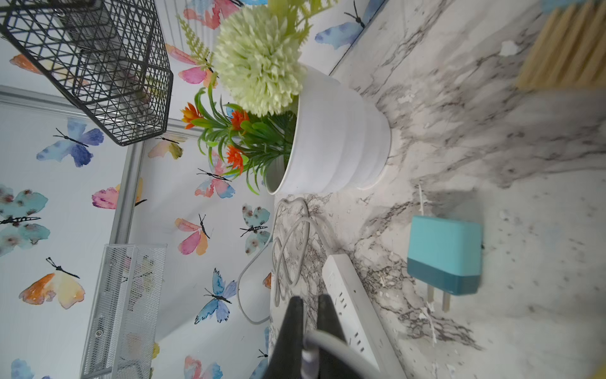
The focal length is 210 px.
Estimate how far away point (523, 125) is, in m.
0.131
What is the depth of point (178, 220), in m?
0.614
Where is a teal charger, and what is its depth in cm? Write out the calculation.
Location: (444, 255)
Edges: (441, 290), (450, 220)
Size in pixels = √((450 − 441)² + (290 − 220)²) = 71 px
Real size ≈ 4.4 cm
Distance from the camera = focal length × real size ÷ size in pixels = 210 × 4.4 ÷ 71 = 13.0 cm
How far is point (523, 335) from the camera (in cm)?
12.2
